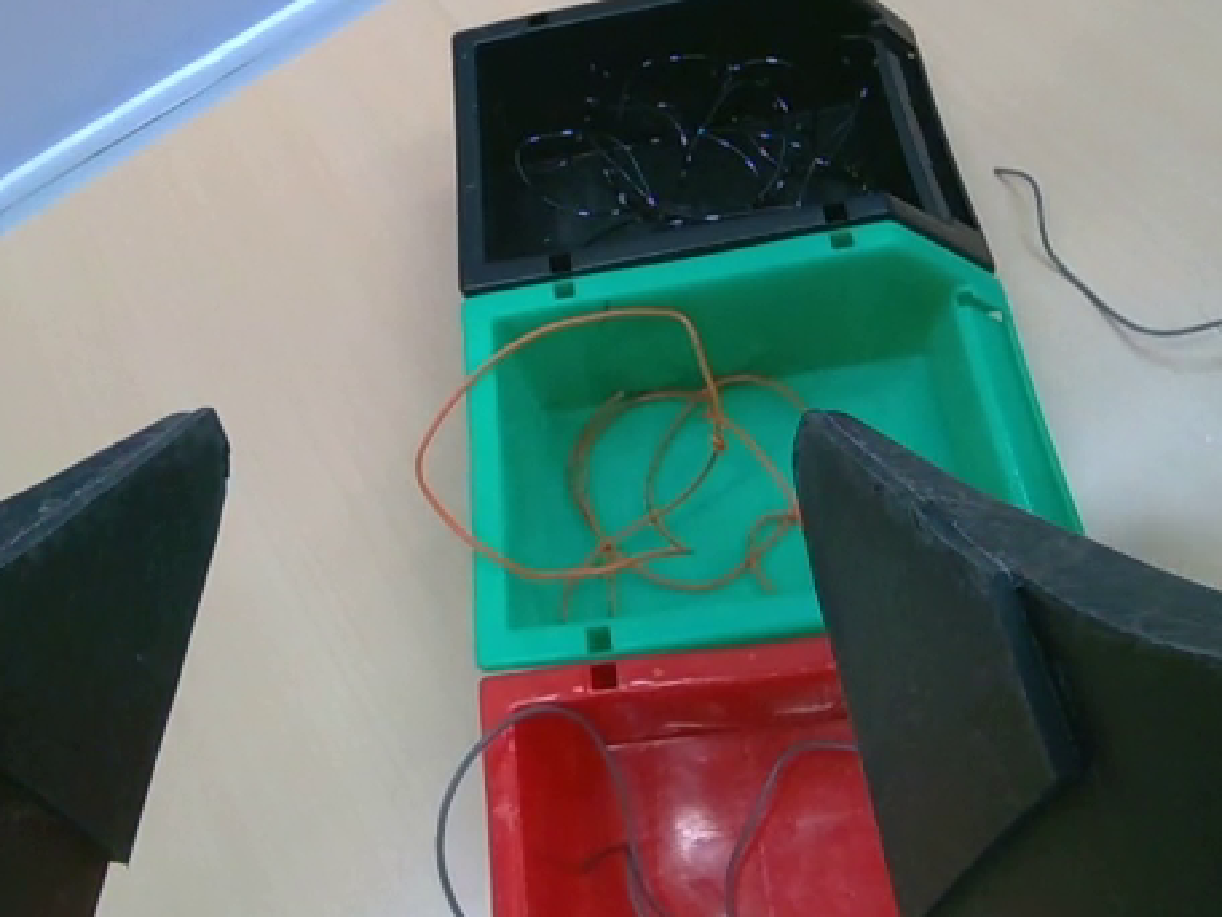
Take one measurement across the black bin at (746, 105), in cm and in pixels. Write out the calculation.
True size ≈ 18.2 cm
Opposite edges: (460, 135), (937, 110)
Size in the image = sqrt((937 - 460)^2 + (135 - 110)^2) = 478 px
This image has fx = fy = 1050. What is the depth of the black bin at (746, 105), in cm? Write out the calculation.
Distance = focal length * true size / size in the image = 1050 * 18.2 / 478 = 40.0 cm
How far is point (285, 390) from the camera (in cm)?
43.0
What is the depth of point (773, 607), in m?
0.28
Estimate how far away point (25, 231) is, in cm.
50.2
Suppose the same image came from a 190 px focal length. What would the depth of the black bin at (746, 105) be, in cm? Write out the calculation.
Distance = focal length * true size / size in the image = 190 * 18.2 / 478 = 7.2 cm
